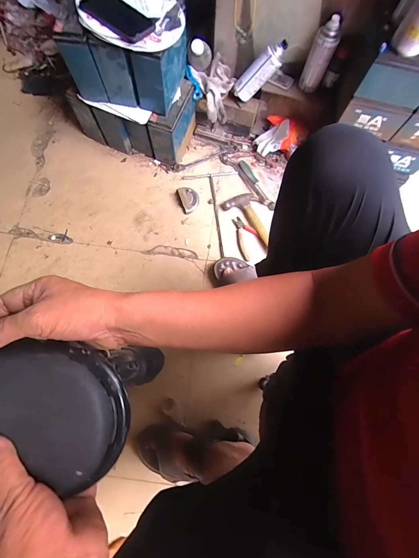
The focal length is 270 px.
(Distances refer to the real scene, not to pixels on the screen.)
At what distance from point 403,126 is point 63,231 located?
3.285 feet

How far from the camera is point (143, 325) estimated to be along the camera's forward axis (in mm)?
281

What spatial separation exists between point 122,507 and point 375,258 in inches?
31.19

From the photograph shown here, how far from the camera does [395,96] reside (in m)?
0.64

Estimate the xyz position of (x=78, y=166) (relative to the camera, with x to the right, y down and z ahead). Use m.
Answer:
(-0.442, -0.380, 0.917)

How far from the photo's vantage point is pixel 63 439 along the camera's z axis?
25.4 cm

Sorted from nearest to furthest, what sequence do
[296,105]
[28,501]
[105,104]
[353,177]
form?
[28,501]
[353,177]
[105,104]
[296,105]

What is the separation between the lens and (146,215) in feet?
2.86

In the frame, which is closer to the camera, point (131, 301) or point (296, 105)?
point (131, 301)

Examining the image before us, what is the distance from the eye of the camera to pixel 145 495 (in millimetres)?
672

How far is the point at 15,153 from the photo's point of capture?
3.044 feet

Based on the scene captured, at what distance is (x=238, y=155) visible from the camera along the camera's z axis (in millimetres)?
953

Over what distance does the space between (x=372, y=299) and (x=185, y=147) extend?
86.4 cm

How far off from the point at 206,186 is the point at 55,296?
0.74 metres

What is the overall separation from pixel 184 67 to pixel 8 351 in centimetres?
86.6

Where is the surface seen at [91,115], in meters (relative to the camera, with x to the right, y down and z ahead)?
(-0.359, -0.496, 0.823)

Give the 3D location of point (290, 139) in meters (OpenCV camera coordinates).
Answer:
(0.266, -0.460, 0.892)

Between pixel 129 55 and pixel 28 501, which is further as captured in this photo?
pixel 129 55

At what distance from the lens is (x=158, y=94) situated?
709mm

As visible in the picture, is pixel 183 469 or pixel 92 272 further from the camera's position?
pixel 92 272

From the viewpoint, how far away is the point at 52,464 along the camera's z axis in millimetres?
248

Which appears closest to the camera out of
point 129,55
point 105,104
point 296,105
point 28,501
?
point 28,501

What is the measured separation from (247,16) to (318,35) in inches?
7.53
